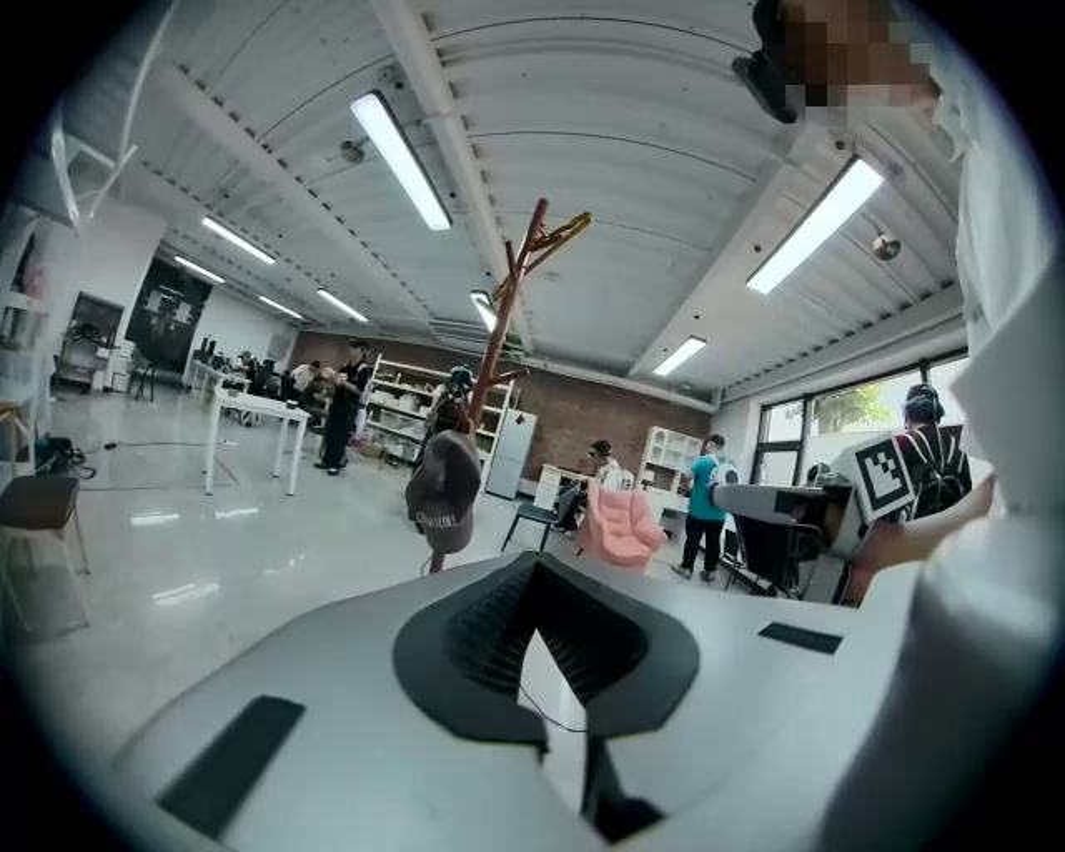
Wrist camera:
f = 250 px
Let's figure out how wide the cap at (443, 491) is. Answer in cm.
The cap at (443, 491): about 12.9 cm.
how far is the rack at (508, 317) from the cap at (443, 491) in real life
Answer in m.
Somewhere around 0.419 m.
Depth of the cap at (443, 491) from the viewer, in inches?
Roughly 18.2 in from the viewpoint.
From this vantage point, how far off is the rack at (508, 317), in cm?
I'd estimate 56.8 cm.
